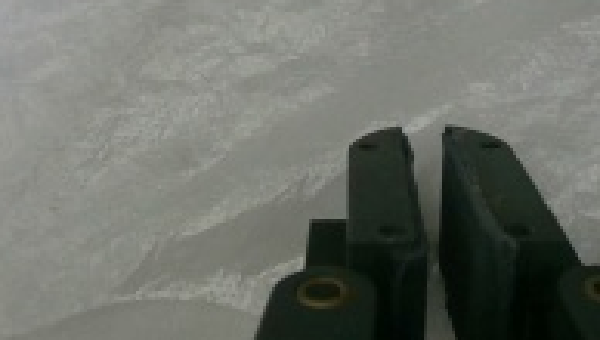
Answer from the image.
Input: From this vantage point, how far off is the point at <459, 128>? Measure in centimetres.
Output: 9.9
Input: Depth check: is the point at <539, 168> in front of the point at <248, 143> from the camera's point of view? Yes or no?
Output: yes
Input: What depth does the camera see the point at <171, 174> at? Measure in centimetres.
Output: 12.4
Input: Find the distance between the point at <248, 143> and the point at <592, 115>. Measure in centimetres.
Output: 6.1
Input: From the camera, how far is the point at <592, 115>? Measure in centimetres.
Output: 11.2
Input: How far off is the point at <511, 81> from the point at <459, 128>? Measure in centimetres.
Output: 2.3
